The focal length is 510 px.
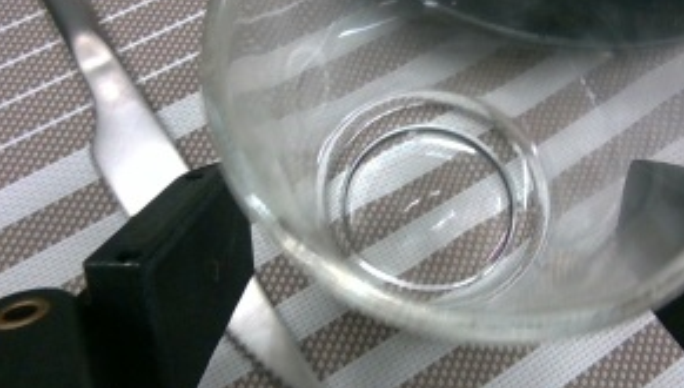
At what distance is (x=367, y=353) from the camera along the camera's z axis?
13.5 cm

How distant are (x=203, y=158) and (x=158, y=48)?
1.60 inches

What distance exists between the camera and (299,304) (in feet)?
0.457

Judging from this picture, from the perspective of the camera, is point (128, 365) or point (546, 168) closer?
point (128, 365)

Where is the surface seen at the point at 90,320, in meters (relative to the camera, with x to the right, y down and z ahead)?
(-0.033, 0.017, 0.070)

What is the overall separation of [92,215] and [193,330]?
8.6 centimetres

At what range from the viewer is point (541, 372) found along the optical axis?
0.429ft

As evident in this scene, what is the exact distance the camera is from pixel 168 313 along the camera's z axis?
7.2 cm

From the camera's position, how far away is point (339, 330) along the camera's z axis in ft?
0.448

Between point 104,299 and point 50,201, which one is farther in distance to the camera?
point 50,201

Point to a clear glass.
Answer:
(483, 116)

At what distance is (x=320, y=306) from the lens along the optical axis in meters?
0.139

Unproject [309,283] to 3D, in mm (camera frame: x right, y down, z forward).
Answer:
(-9, 24, 141)

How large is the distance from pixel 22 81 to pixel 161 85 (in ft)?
0.138

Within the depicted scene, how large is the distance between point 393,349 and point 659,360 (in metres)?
0.071

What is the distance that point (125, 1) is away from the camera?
0.552 ft

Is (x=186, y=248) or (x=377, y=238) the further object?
(x=377, y=238)

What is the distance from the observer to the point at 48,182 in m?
0.153
